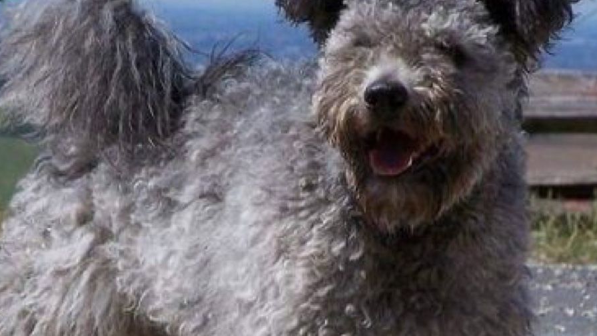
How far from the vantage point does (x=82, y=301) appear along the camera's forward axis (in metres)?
5.23

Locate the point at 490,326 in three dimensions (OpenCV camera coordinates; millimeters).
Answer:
(399, 330, 4780)

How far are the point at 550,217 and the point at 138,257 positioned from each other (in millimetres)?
7610

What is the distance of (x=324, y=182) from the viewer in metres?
4.78

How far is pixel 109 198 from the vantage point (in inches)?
205

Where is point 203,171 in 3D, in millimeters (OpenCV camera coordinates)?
(-211, 8, 5073)

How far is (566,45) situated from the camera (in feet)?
16.7

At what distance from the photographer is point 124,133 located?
17.3ft

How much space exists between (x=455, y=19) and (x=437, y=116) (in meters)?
0.25

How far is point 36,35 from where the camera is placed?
17.9 feet

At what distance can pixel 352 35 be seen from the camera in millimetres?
4684

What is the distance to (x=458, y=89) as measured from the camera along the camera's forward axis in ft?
15.1

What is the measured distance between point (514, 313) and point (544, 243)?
717 cm

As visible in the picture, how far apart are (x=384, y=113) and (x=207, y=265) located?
2.19ft

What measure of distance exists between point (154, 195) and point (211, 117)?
8.6 inches

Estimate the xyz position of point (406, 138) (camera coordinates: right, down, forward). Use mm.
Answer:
(216, -59, 4587)

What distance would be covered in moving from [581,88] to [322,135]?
1005 centimetres

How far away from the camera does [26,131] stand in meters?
5.72
